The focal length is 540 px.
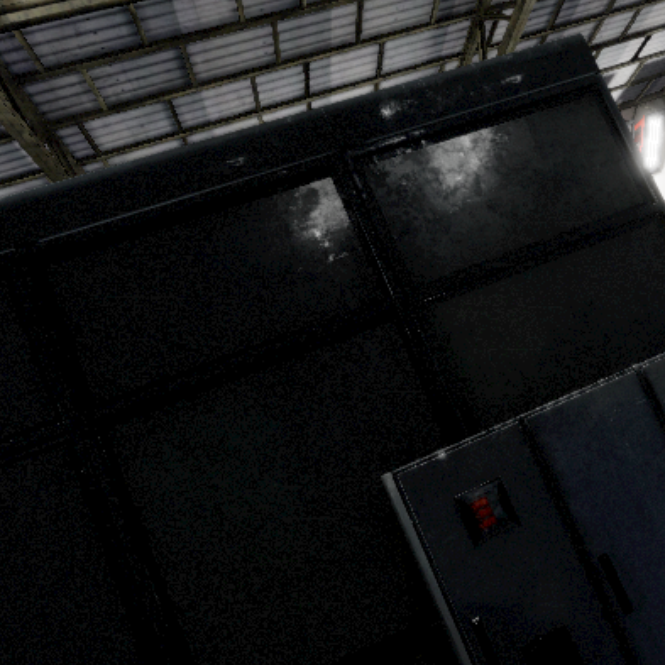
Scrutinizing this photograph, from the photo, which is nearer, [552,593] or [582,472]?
[552,593]

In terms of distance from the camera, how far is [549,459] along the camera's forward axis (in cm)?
249

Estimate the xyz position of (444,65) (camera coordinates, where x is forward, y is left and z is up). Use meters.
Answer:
(11.37, -2.33, 5.22)

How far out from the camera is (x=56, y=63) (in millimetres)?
8713

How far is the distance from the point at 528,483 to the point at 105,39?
869 centimetres

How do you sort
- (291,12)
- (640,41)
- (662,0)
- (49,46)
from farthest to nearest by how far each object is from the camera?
(640,41) → (662,0) → (291,12) → (49,46)

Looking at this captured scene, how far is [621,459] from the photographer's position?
8.15ft

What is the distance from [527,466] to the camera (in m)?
2.48

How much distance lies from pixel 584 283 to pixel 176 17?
753 cm

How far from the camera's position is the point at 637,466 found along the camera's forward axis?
2475 mm

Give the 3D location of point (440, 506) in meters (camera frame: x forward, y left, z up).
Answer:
(2.42, -0.52, -0.83)

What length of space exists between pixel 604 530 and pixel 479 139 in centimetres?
268

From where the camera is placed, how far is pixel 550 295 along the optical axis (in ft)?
11.4

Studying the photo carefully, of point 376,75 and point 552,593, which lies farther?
point 376,75

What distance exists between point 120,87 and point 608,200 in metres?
8.11

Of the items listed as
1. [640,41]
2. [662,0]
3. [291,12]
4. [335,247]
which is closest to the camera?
[335,247]

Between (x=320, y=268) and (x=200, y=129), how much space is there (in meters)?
8.15

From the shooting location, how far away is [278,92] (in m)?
10.6

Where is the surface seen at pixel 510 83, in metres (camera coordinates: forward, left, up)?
(3.87, -1.26, 1.69)

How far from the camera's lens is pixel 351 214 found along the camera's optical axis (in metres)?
3.63

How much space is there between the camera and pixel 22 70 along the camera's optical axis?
864 centimetres

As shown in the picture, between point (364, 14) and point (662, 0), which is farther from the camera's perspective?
point (662, 0)

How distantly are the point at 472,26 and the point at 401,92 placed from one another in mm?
8234
